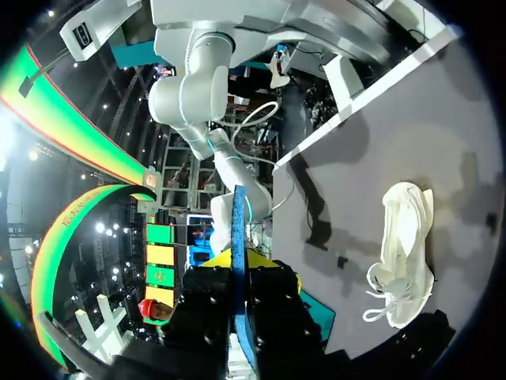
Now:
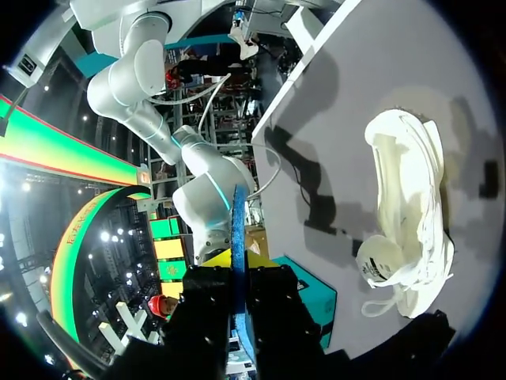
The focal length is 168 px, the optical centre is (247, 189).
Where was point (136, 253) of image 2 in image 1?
[126, 252]
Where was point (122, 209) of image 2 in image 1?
[122, 205]
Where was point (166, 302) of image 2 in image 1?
[157, 307]
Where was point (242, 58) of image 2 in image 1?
[272, 86]
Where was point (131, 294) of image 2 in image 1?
[113, 289]
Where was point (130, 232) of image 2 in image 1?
[125, 230]
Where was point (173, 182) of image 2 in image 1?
[183, 193]
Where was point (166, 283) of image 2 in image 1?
[151, 288]
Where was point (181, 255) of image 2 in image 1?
[171, 263]
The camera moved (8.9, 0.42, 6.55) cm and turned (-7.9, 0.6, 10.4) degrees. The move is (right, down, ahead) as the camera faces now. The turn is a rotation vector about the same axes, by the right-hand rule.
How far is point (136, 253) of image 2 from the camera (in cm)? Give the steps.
In image 1: (126, 252)
Lens distortion: too large to triangulate
Estimated depth ≈ 536.8 cm
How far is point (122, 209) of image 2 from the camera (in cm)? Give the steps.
In image 1: (122, 205)
Lens distortion: too large to triangulate
Estimated depth ≈ 512.2 cm
